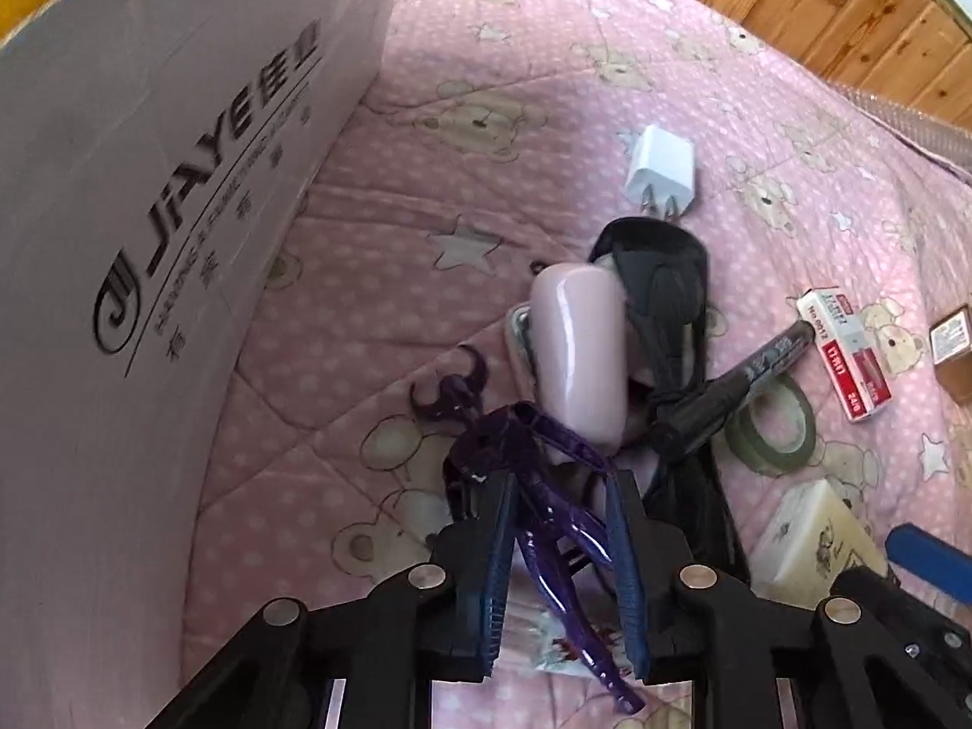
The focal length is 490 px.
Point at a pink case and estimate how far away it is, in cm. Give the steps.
Pixel: (579, 350)
Endpoints: (576, 262), (581, 436)
Size in the image = √((581 − 576)² + (436 − 262)²) = 174 px
Physical size ≈ 5.0 cm
Depth = focal length × physical size ÷ size in the image = 490 × 5.0 ÷ 174 = 14.1 cm
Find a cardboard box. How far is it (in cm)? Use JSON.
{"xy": [146, 279], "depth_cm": 6.9}
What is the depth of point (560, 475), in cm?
13.4
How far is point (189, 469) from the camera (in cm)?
10.6
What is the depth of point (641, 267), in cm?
17.1
